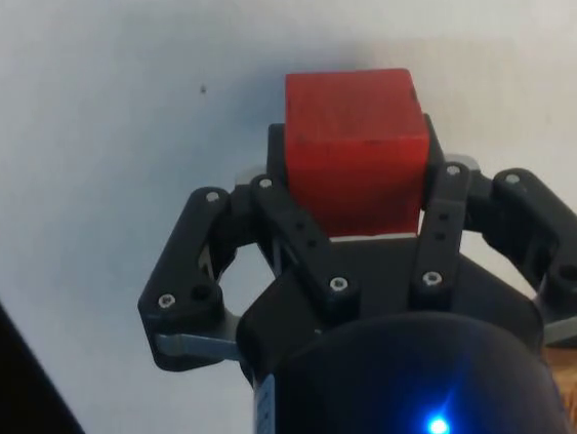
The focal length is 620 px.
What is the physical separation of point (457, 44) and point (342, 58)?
0.05m

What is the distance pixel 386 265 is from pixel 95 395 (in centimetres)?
40.1

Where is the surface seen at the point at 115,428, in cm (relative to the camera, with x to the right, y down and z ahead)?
(-14.5, 17.7, 52.0)

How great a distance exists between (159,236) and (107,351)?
0.13m

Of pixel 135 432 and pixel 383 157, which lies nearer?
pixel 383 157

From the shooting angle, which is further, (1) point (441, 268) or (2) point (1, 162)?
(2) point (1, 162)

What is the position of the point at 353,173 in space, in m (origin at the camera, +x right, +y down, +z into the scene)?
(0.020, -0.013, 0.191)

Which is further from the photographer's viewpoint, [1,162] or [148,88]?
[1,162]

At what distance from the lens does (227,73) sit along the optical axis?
0.950 ft

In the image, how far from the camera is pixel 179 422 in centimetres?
50.9

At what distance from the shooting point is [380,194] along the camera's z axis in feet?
0.65

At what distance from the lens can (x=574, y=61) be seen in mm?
279

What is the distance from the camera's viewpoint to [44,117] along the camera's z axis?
0.31 metres

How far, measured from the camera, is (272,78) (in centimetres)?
29.0

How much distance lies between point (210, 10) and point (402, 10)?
8.1cm

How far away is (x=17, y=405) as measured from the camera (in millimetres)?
1505

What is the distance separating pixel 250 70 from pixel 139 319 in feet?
0.68

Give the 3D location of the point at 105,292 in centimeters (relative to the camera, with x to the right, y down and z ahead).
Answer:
(-11.9, 4.9, 40.3)

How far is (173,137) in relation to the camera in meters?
0.32

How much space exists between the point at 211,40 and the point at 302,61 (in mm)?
42

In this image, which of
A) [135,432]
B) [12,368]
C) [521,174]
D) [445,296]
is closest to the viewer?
[445,296]

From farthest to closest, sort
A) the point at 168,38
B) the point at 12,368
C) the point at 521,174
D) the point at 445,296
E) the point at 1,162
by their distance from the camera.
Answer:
the point at 12,368
the point at 1,162
the point at 168,38
the point at 521,174
the point at 445,296

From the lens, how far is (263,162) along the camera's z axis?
1.064 ft
